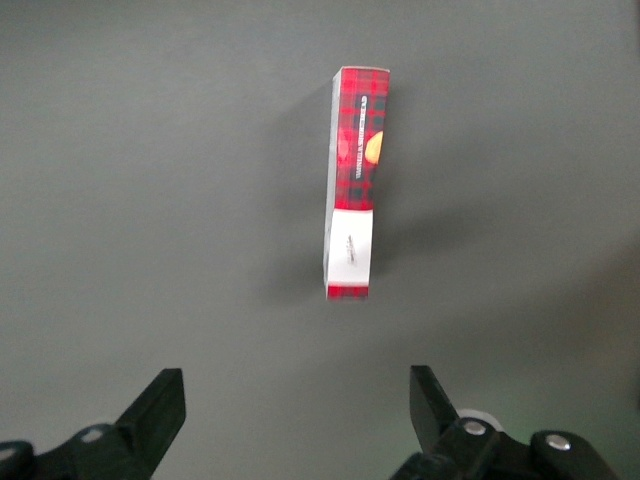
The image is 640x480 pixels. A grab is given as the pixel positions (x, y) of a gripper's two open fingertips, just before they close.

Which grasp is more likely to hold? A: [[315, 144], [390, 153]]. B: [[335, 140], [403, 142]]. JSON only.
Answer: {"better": "A", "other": "finger_hits_object"}

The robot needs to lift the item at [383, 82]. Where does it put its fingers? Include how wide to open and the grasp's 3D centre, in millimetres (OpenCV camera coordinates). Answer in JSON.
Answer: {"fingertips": [[320, 186], [379, 189]], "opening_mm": 58, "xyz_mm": [26, -55, 374]}

